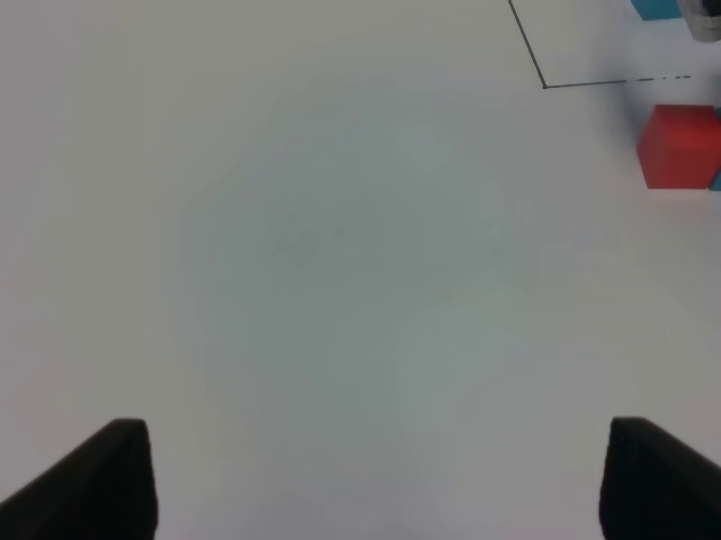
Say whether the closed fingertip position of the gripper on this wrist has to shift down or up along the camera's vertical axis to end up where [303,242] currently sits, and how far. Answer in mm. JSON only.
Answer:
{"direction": "up", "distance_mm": 50}

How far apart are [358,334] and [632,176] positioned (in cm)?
22.9

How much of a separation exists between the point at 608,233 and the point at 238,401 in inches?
10.12

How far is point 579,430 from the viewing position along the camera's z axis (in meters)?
0.366

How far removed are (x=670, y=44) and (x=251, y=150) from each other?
352 millimetres

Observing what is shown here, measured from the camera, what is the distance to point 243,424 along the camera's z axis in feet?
1.187

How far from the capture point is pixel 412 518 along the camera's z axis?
0.336 metres

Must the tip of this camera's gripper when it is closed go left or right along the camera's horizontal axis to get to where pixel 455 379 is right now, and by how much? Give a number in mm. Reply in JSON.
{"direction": "right", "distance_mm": 46}

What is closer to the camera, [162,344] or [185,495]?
[185,495]

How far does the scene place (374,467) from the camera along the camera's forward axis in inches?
13.79

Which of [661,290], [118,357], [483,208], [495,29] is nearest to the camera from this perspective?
[118,357]

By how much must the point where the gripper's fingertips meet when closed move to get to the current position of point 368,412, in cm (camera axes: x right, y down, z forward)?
(-0.2, 4.4, 24.4)

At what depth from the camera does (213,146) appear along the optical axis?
47.9 centimetres

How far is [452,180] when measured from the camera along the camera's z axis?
0.470 m

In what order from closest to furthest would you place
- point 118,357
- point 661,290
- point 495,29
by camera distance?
point 118,357
point 661,290
point 495,29

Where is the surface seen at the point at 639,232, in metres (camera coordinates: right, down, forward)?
(0.177, -0.027, 0.447)

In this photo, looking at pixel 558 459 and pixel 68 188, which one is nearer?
pixel 558 459

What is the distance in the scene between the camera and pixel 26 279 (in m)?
0.410

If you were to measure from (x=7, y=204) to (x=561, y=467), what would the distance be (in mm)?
372

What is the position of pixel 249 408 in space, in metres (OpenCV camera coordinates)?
(-0.063, 0.072, 0.367)

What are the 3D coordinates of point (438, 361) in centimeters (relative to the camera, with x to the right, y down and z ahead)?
(4.1, 5.0, 38.7)

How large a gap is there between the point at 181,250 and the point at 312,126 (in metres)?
0.137

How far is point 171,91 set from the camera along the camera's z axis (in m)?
0.509

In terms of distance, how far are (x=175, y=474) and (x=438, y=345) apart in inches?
6.19

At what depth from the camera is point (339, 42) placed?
1.803 ft

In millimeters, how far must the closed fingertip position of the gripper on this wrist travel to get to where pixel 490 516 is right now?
238

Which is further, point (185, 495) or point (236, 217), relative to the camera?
point (236, 217)
